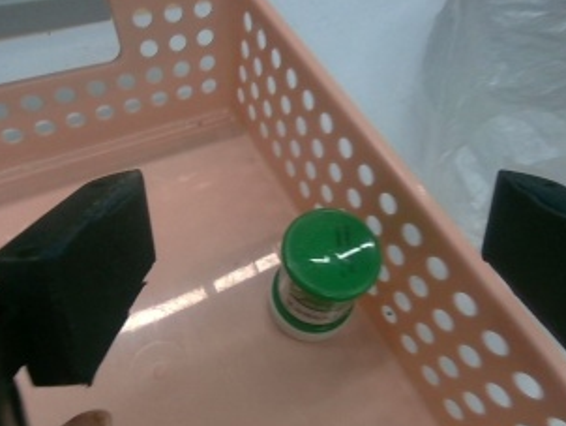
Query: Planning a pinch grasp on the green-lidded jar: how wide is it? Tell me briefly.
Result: The green-lidded jar has a width of 3.3 cm.
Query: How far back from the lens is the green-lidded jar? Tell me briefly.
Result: Relative to the camera, the green-lidded jar sits at a depth of 15.1 cm.
